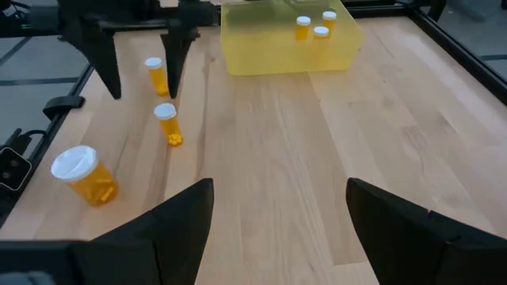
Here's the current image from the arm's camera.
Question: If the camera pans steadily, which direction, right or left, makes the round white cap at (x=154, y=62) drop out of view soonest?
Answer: Right.

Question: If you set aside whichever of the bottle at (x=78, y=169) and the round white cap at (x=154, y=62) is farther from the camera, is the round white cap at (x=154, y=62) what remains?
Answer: No.

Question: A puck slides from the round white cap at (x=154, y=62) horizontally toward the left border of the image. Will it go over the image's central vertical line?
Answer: No.

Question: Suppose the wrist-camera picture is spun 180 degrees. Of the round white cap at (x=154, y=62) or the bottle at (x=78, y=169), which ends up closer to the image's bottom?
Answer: The round white cap.

